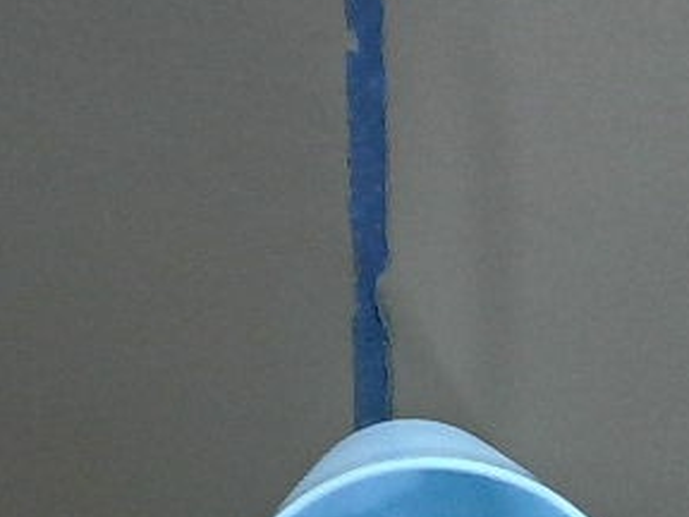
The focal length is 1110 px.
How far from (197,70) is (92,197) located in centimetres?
4.0

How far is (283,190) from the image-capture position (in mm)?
265

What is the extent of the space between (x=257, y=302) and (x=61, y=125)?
2.51 inches

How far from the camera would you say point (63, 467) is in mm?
271

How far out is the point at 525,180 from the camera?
263 mm

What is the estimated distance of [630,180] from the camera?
262 mm

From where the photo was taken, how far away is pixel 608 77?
26.1cm

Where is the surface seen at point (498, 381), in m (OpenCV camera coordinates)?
(0.037, 0.030, 0.266)

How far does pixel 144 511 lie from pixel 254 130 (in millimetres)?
96

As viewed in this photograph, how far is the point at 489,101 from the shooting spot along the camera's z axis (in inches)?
10.32

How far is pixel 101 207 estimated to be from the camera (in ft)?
0.876

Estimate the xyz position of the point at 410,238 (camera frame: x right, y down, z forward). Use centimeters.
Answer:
(1.6, -0.5, 26.5)

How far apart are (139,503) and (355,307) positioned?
0.071 metres

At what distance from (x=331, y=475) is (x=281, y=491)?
7.6 centimetres

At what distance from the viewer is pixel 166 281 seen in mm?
268

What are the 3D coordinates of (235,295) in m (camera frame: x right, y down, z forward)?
(-0.026, 0.009, 0.267)

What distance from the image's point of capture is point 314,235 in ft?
0.872
